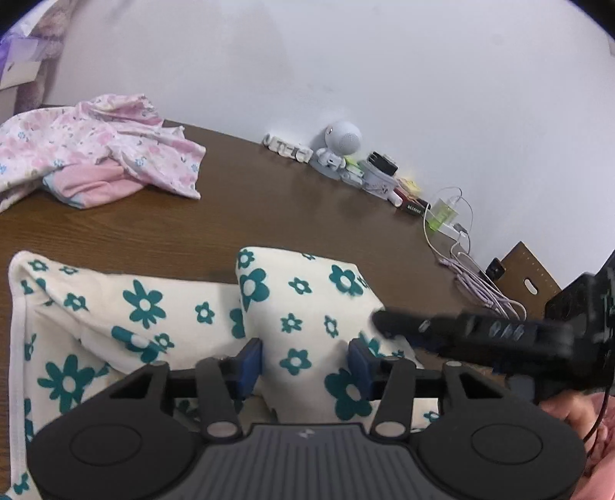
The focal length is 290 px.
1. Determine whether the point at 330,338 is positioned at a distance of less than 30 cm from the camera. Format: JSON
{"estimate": true}
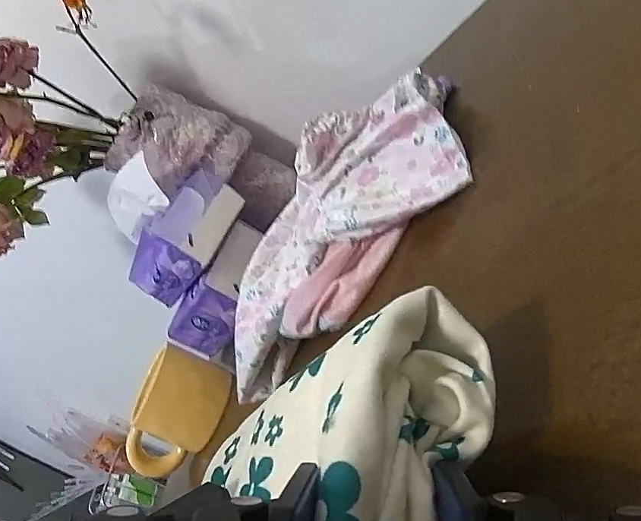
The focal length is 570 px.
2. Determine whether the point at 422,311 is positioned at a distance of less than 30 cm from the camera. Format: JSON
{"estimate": true}
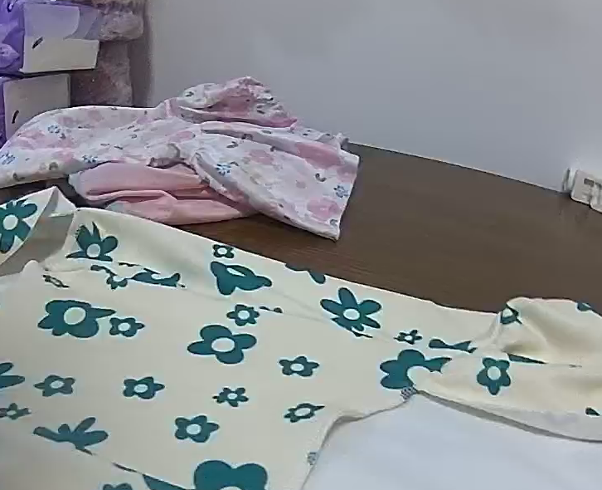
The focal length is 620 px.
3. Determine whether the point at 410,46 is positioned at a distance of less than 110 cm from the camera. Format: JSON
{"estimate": true}
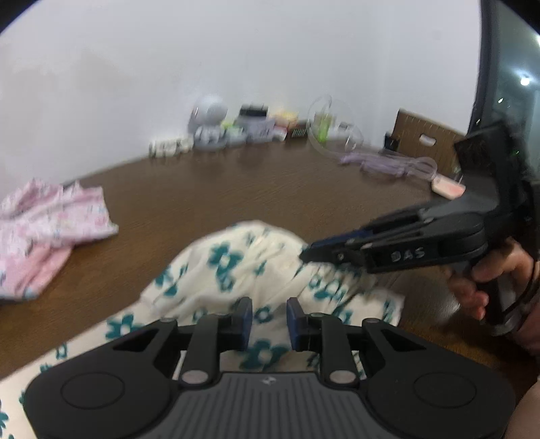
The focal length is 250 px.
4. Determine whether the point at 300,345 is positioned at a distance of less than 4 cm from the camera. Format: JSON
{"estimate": false}
